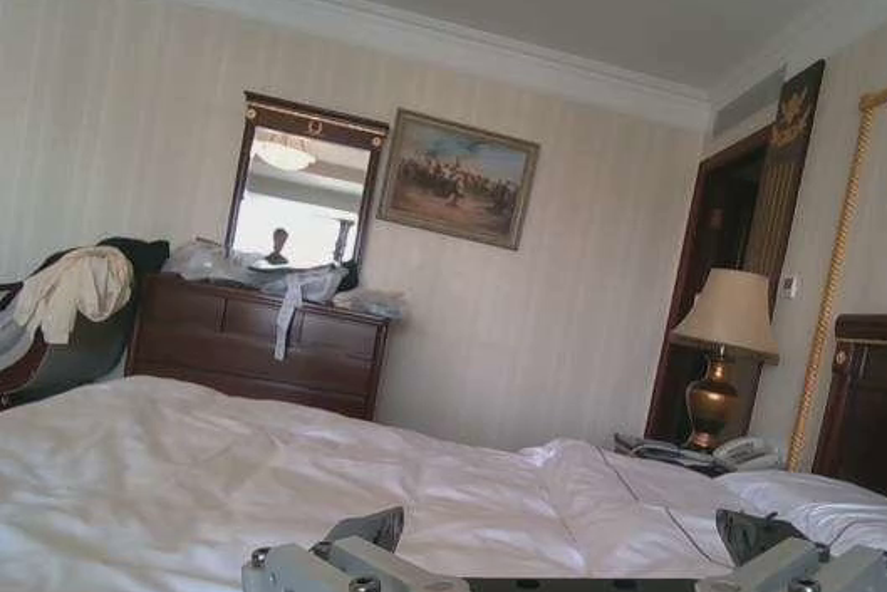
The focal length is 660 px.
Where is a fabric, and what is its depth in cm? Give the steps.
Position in the image: (88, 282)
Endpoints: (54, 263), (90, 320)
Apparent span = √((90 - 54)² + (320 - 263)²) = 67 px
True span ≈ 28.9 cm
Depth = focal length × true span / apparent span = 660 × 28.9 / 67 = 284.7 cm
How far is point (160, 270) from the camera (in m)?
3.11
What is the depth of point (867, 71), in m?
2.41
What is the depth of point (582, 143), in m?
3.81
